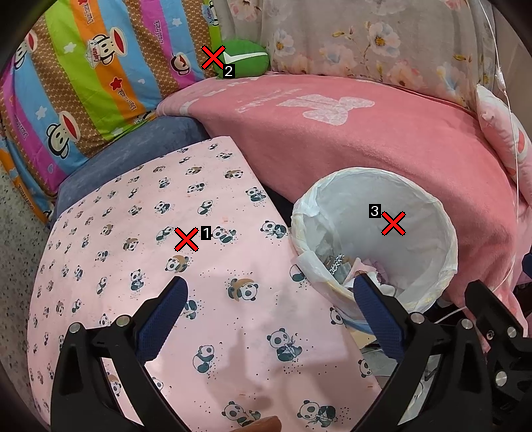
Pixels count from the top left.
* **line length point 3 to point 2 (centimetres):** 130.6
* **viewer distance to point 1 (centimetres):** 27.6
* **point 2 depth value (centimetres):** 94.3
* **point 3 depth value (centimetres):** 34.5
